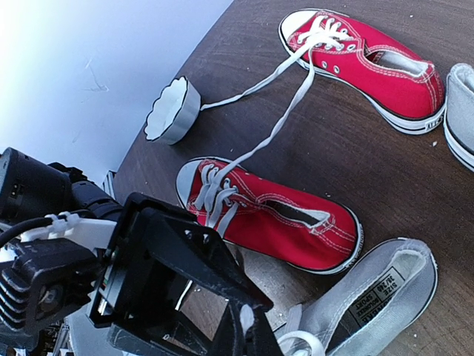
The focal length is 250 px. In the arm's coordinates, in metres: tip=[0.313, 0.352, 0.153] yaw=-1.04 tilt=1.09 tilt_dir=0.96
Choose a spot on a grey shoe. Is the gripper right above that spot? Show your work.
Grey shoe: pixel (375, 317)
Going straight down, the gripper lands at: (322, 305)
Offset right in the image ~ 0.035 m
Offset up in the image ~ -0.013 m
Image right, in the arm's axes = (cos(yaw), sin(yaw)) = (cos(-1.04), sin(-1.04)) = (0.506, -0.862)
Image up, in the arm's axes = (-sin(yaw), cos(yaw)) = (0.862, 0.506)
Move = offset right * image right + offset up * image up = 0.035 * (0.506, -0.862) + (-0.013) * (0.862, 0.506) = (0.007, -0.037) m
Goal = tip + move = (0.313, 0.352) + (0.007, -0.037) = (0.320, 0.315) m
Distance to move = sqrt(0.007**2 + (-0.037)**2) = 0.038 m
Lined up (within 0.02 m)? 0.038 >= 0.02, so no
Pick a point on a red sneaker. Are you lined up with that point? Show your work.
Red sneaker: pixel (298, 228)
Going straight down, the gripper lands at: (322, 305)
Offset right in the image ~ -0.013 m
Offset up in the image ~ 0.060 m
Image right, in the arm's axes = (cos(yaw), sin(yaw)) = (cos(-1.04), sin(-1.04)) = (0.506, -0.862)
Image up, in the arm's axes = (-sin(yaw), cos(yaw)) = (0.862, 0.506)
Move = offset right * image right + offset up * image up = -0.013 * (0.506, -0.862) + 0.060 * (0.862, 0.506) = (0.045, 0.042) m
Goal = tip + move = (0.313, 0.352) + (0.045, 0.042) = (0.358, 0.394) m
Distance to move = sqrt(0.045**2 + 0.042**2) = 0.062 m
Lined up (within 0.02 m)? 0.062 >= 0.02, so no
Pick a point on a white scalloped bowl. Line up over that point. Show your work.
White scalloped bowl: pixel (172, 118)
Going straight down, the gripper lands at: (322, 305)
Offset right in the image ~ -0.225 m
Offset up in the image ~ 0.305 m
Image right, in the arm's axes = (cos(yaw), sin(yaw)) = (cos(-1.04), sin(-1.04)) = (0.506, -0.862)
Image up, in the arm's axes = (-sin(yaw), cos(yaw)) = (0.862, 0.506)
Move = offset right * image right + offset up * image up = -0.225 * (0.506, -0.862) + 0.305 * (0.862, 0.506) = (0.149, 0.348) m
Goal = tip + move = (0.313, 0.352) + (0.149, 0.348) = (0.462, 0.700) m
Distance to move = sqrt(0.149**2 + 0.348**2) = 0.379 m
Lined up before moving (within 0.02 m)? 0.379 >= 0.02, so no
